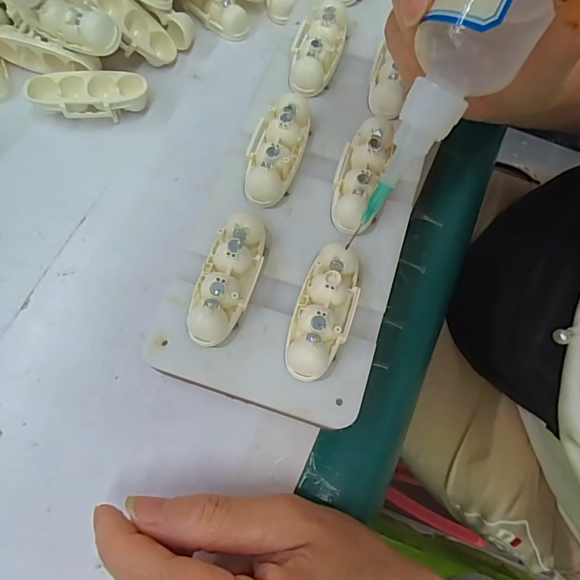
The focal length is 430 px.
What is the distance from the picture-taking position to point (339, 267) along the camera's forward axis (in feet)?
0.621

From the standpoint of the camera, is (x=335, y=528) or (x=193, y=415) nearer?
(x=335, y=528)

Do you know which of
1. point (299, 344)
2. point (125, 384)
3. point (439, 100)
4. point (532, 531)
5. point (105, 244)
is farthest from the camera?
point (532, 531)

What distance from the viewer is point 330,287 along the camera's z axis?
18.6 cm

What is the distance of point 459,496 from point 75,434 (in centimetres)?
31.9

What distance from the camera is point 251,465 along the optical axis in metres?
0.193

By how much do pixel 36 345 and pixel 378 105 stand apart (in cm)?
21.4

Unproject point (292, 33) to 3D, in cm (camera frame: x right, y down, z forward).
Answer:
(0.1, -15.3, 25.3)

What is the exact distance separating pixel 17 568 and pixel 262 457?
0.353 ft

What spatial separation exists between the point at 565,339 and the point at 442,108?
0.631 feet

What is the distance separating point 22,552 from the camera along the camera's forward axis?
178 millimetres

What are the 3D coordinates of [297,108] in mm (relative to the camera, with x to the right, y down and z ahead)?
(4, -93, 217)

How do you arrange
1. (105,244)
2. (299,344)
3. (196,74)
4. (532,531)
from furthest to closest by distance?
(532,531), (196,74), (105,244), (299,344)

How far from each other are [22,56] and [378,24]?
0.212 metres

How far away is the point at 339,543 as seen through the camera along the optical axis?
153 millimetres

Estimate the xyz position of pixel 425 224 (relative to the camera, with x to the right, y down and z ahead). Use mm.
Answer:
(74, -36, 234)

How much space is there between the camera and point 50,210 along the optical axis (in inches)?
9.13

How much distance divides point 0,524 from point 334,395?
151mm

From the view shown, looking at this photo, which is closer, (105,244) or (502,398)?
(105,244)

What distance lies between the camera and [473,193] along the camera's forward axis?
0.788ft

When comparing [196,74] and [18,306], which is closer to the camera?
[18,306]

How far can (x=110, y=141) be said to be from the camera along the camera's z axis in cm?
24.5

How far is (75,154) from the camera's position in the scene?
9.57 inches
